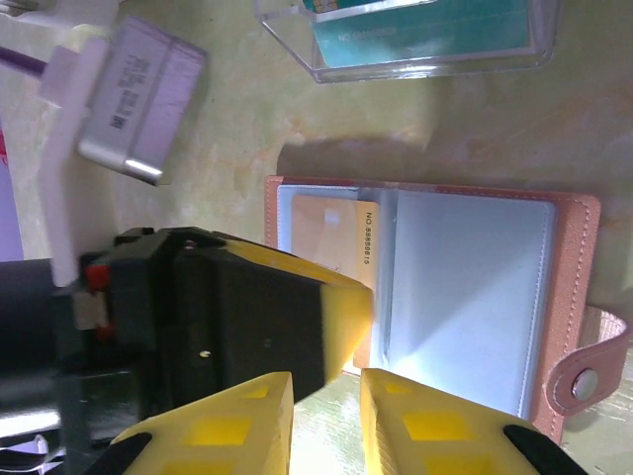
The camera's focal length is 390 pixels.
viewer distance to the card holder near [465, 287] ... 15.5 centimeters
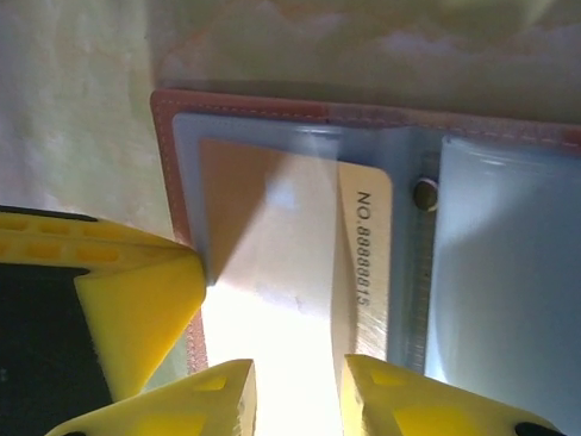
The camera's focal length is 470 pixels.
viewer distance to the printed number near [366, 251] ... 9.7 centimeters
